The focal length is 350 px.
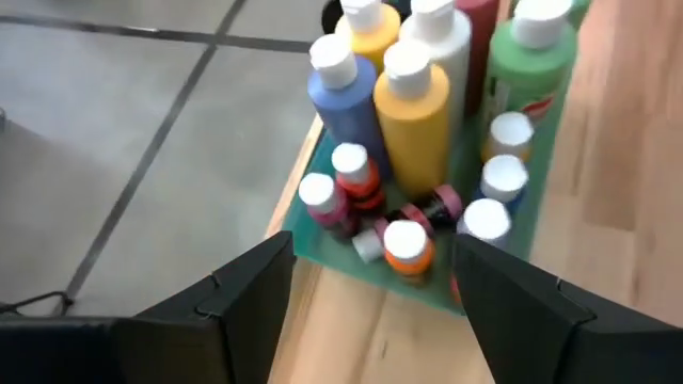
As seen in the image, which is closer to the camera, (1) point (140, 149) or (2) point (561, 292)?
(2) point (561, 292)

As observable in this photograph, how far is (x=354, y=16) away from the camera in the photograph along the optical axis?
0.23 m

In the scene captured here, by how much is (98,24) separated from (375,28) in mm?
2834

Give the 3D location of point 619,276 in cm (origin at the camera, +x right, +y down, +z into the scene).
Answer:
(21.7, 6.4, 26.9)

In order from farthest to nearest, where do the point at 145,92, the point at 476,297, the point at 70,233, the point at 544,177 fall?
1. the point at 145,92
2. the point at 70,233
3. the point at 544,177
4. the point at 476,297

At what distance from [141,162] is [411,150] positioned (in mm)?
1759

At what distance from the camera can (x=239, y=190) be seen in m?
1.46

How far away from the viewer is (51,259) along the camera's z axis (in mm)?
1571

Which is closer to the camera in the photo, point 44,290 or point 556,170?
point 556,170

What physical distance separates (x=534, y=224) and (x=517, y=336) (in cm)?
19.4

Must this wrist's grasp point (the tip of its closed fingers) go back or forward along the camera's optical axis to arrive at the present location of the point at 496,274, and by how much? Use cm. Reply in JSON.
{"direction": "back", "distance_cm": 2.9}

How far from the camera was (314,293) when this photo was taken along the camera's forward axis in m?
0.33

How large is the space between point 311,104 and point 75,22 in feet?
6.77

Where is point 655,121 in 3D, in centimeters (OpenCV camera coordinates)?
(28.1, -6.7, 30.8)

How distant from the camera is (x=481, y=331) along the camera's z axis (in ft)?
0.29

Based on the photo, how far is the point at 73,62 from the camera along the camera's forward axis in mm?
2188

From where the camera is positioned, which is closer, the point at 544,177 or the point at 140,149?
the point at 544,177

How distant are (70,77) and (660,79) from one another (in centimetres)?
276.5

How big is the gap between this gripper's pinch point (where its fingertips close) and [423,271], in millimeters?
151

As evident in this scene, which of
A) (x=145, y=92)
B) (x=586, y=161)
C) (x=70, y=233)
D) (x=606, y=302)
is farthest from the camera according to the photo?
(x=145, y=92)

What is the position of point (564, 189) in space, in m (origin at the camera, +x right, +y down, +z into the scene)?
(0.196, -0.005, 0.305)

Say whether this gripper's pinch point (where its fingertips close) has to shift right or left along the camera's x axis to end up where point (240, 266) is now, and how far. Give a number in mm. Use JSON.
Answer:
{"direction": "left", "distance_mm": 34}

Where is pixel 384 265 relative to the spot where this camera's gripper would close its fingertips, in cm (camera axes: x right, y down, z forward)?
(2.8, 4.5, 20.9)

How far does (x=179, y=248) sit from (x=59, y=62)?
1795mm

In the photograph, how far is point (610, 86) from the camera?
0.33 meters

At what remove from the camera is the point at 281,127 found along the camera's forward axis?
1537mm

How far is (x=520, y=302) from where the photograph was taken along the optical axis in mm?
72
